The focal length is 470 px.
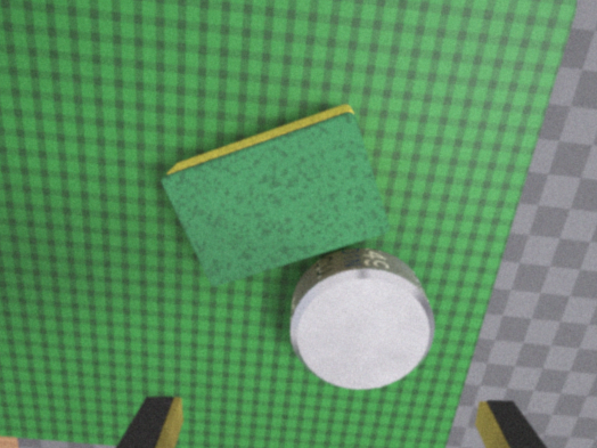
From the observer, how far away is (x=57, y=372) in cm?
33.3

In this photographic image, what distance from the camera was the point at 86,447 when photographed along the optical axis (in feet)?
1.19

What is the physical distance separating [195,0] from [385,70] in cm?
10.4

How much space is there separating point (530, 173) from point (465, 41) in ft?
0.29

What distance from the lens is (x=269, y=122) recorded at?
0.26 meters

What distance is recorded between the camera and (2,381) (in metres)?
0.34

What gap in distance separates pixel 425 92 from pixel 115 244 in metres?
0.20

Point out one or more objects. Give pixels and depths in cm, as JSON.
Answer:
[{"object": "sponge", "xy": [278, 196], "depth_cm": 24.8}, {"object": "can", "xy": [360, 319], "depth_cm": 27.0}]

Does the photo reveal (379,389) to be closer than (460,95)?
No

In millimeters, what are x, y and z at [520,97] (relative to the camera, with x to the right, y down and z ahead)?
(121, -69, 254)

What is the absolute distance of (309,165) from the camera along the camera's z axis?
241mm

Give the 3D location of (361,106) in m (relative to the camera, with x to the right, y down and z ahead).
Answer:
(0.035, -0.065, 0.258)

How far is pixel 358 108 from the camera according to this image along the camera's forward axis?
0.26 m

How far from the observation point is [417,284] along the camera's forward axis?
27.4cm

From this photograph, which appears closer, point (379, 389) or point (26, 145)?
point (26, 145)

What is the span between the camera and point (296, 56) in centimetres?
24.8

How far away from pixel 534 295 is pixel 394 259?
102mm
